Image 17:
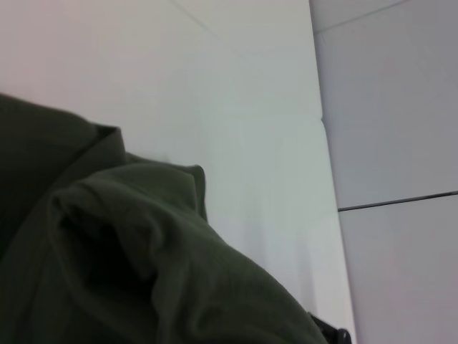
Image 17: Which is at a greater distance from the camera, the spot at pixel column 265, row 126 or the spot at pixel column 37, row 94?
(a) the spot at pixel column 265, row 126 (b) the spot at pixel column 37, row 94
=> (a)
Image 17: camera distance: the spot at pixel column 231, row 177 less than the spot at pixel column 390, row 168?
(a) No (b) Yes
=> (b)
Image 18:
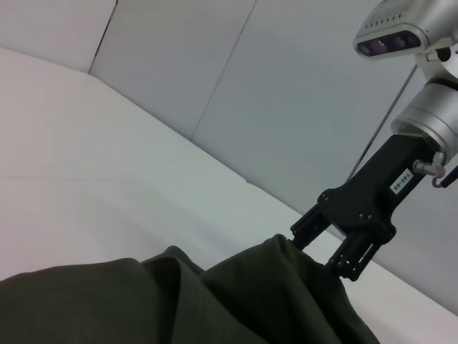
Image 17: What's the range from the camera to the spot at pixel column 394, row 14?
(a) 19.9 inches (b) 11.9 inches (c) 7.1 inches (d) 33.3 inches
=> (d)
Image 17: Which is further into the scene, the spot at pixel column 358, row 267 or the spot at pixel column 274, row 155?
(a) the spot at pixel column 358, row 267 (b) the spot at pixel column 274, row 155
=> (a)
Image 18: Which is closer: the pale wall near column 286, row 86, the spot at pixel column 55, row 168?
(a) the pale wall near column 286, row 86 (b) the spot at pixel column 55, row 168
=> (b)
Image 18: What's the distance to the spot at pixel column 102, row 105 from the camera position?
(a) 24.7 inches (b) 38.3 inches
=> (b)
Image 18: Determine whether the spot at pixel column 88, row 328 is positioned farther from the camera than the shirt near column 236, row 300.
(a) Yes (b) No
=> (b)
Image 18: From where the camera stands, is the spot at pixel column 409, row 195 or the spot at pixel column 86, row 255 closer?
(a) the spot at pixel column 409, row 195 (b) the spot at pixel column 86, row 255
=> (b)
